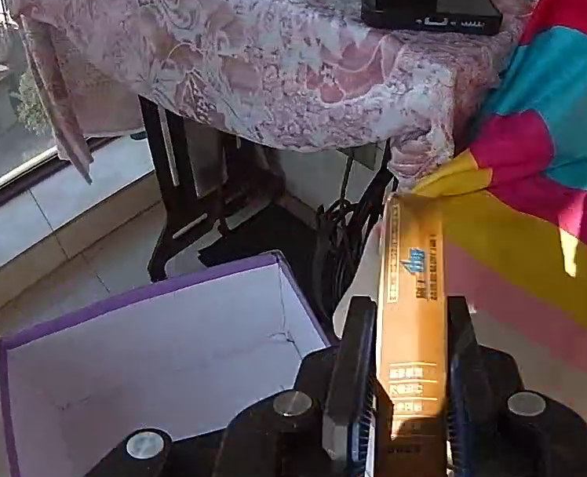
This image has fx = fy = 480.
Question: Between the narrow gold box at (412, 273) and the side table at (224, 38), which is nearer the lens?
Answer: narrow gold box

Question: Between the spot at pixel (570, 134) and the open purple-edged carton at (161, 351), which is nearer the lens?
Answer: spot at pixel (570, 134)

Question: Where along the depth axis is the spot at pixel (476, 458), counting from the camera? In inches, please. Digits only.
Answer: 2.7

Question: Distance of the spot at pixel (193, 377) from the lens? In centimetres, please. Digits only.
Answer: 40.3

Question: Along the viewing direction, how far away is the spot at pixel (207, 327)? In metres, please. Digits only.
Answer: 0.386

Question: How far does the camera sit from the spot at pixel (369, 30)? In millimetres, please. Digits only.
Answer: 219

